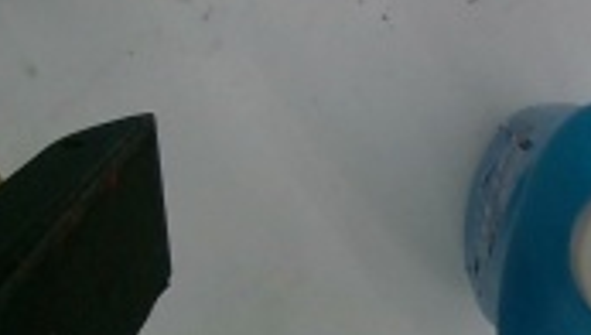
How much distance lies between the surface at (343, 148) and the surface at (182, 299), point to point?
Roughly 0.100m.
How much distance lies between the surface at (565, 49) and the surface at (186, 247), point to point?
Roughly 0.196m.
How much distance lies between the surface at (346, 261) and the surface at (223, 46), point to point?
Roughly 0.114m.
Guess how far the surface at (223, 46) is from the lens.
Roughly 0.350m.
Camera-to-surface at (182, 299) range?
Roughly 0.356m.
Estimate depth: the surface at (565, 49).
Roughly 0.322m.
At what distance from the camera does the surface at (343, 258) appear?
Roughly 0.343m.
